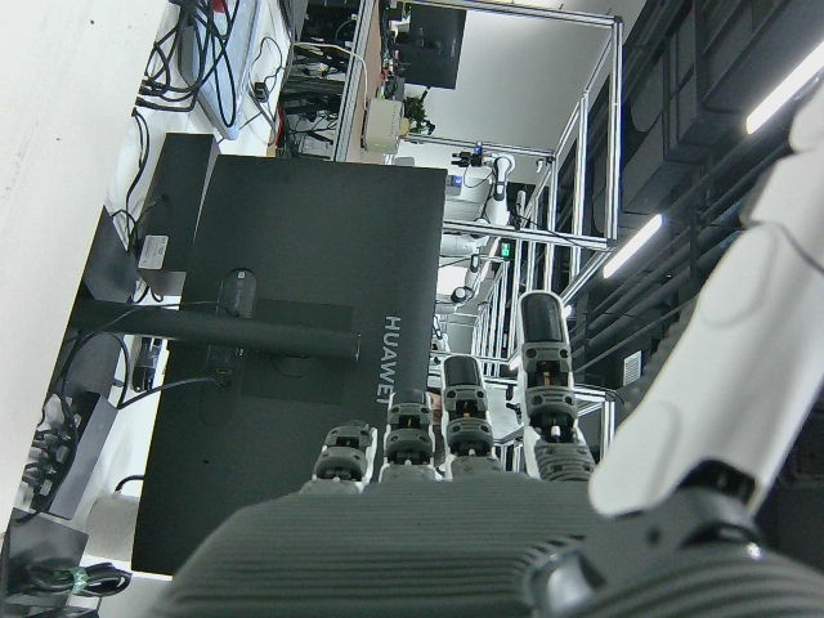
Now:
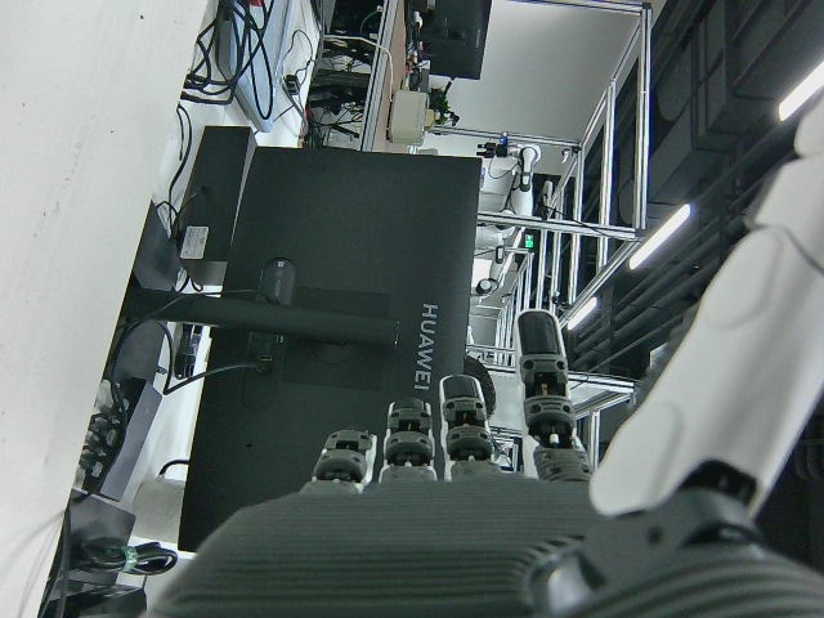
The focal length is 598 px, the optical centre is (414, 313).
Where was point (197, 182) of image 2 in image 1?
[157, 190]
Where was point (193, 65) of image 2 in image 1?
[152, 71]
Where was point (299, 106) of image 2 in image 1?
[268, 113]
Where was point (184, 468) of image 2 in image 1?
[140, 484]
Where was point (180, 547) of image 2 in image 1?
[134, 567]
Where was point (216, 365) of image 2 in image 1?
[173, 378]
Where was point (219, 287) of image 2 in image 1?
[178, 298]
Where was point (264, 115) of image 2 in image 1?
[228, 122]
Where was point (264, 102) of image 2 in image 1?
[228, 109]
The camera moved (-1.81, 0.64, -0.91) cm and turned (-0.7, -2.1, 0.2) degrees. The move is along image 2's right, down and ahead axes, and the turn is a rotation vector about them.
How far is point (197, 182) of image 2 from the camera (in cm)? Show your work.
Same point in image 1: (157, 190)
Lens distortion: small
With the camera's turn undone = (157, 190) rotated by (0.7, 2.1, -0.2) degrees = (182, 185)
Parallax in x = 182 − 197 = -15 px
Pixels from centre = 182 − 414 = -232 px
Depth = (focal length × move right − pixels from centre × move ahead) ÷ parallax = (598 × (-1.81) − (-232) × (-0.91)) ÷ (-15) = (-1082.38 − 211.12) ÷ (-15) = -1293.5 ÷ (-15) = 86.2 cm
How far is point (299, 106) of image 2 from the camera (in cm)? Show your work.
Same point in image 1: (268, 113)
Lens distortion: small
With the camera's turn undone = (268, 113) rotated by (0.7, 2.1, -0.2) degrees = (290, 107)
Parallax in x = 290 − 299 = -9 px, too small to triangulate
Estimated depth ≈ 128.6 cm
